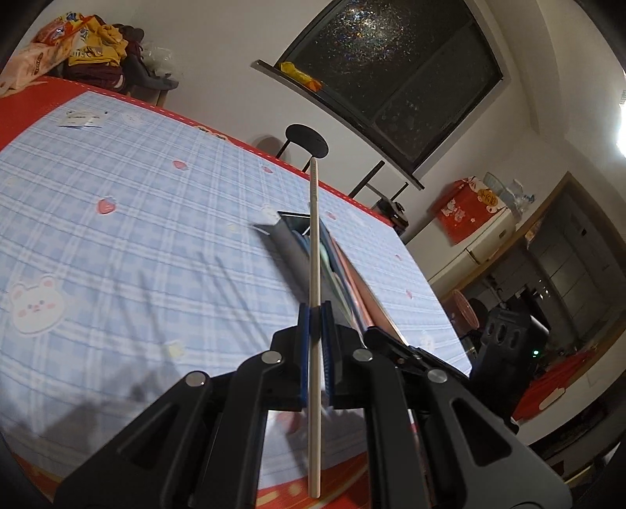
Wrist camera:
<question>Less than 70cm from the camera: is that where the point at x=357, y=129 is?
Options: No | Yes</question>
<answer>No</answer>
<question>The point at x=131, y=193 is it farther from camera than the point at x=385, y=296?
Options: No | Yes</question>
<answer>No</answer>
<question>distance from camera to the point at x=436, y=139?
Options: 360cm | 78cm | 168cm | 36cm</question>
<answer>168cm</answer>
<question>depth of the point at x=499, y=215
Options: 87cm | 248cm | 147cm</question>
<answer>147cm</answer>
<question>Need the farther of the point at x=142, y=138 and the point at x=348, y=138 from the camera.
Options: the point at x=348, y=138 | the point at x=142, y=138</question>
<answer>the point at x=348, y=138</answer>
